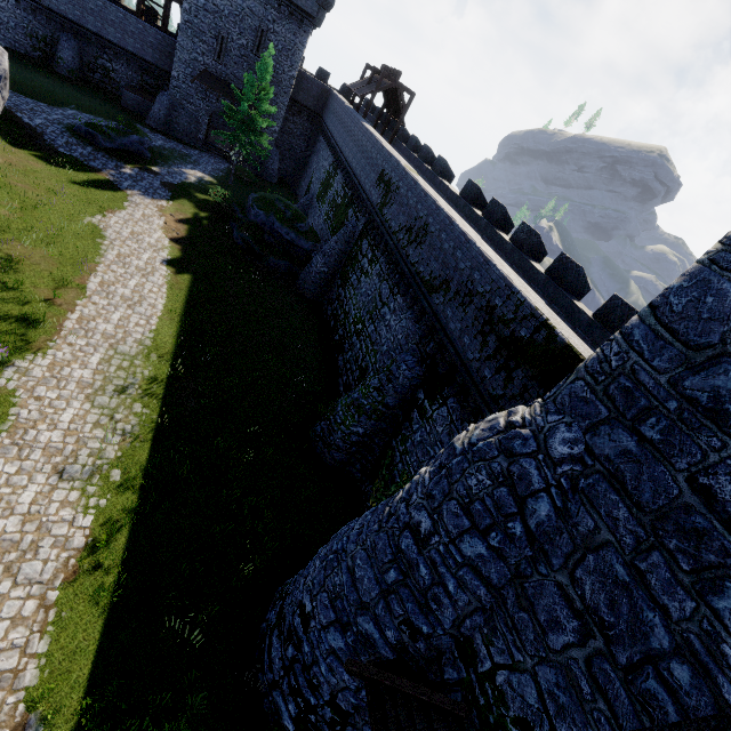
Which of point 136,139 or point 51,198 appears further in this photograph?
point 136,139

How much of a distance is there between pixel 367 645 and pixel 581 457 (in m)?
5.63

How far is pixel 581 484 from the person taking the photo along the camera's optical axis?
4.93 metres

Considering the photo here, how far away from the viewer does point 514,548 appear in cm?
541

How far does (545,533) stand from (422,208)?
45.6 ft

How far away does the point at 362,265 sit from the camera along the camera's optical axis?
21.1 meters

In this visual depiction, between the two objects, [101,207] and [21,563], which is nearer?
[21,563]

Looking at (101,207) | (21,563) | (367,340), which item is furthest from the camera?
(101,207)

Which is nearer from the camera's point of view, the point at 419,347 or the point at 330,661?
the point at 330,661

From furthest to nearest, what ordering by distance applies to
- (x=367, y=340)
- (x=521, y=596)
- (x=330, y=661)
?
(x=367, y=340), (x=330, y=661), (x=521, y=596)

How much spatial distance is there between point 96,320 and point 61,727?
13.0 meters

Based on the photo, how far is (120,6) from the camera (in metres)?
34.2

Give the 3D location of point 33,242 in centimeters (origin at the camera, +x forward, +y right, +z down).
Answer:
(1608, -1460, -540)

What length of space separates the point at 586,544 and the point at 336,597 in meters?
5.44

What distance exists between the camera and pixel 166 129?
1378 inches

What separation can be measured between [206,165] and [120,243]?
18.8m

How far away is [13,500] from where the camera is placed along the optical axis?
958cm

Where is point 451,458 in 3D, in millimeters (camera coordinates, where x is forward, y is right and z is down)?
(6348, 1498, 1617)

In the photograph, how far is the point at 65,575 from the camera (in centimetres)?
902

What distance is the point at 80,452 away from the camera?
443 inches

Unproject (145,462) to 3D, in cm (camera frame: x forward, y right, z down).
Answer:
(1193, -718, 315)

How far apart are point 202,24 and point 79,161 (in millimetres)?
18311

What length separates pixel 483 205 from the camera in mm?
20375
